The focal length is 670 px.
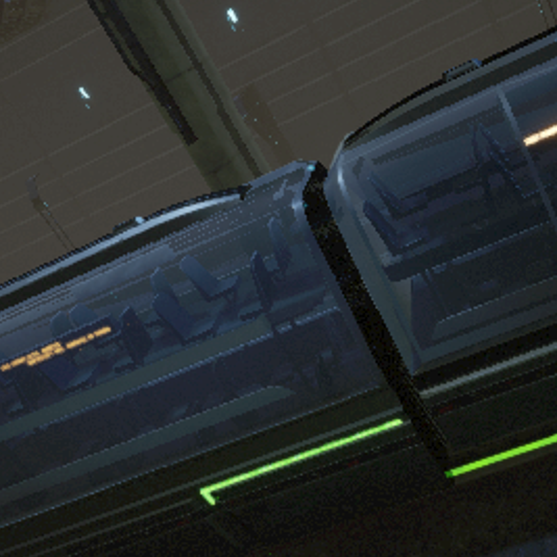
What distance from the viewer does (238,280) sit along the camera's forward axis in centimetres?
1084

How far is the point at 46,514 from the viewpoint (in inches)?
430

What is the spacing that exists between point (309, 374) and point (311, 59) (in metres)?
15.9

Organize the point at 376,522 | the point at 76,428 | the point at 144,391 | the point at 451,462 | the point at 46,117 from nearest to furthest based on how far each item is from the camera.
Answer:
the point at 451,462, the point at 376,522, the point at 144,391, the point at 76,428, the point at 46,117

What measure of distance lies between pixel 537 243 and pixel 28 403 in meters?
8.07

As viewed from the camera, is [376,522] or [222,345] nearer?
[222,345]

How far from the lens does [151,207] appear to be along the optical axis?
28.4 m

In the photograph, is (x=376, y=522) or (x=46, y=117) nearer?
(x=376, y=522)

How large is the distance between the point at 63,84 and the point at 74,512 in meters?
20.0

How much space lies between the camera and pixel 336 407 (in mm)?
9152

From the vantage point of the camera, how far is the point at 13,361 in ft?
32.7

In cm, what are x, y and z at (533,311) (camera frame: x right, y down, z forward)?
(310, 40, 775)

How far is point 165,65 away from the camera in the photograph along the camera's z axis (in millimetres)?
12178

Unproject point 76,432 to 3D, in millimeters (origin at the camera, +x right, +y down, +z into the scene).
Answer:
(-3685, 2850, 13713)

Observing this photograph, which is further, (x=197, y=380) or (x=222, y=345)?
(x=197, y=380)

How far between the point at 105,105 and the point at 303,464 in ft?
68.1

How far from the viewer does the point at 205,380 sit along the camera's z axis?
12.6 meters

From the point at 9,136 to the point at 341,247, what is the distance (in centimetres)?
2278

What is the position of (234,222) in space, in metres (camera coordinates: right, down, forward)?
(-0.78, -1.16, 13.43)

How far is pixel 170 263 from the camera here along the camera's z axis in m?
28.6

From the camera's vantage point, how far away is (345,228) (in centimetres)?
975

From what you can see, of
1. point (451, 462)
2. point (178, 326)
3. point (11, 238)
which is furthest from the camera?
point (11, 238)

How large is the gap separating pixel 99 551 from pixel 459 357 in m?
6.55
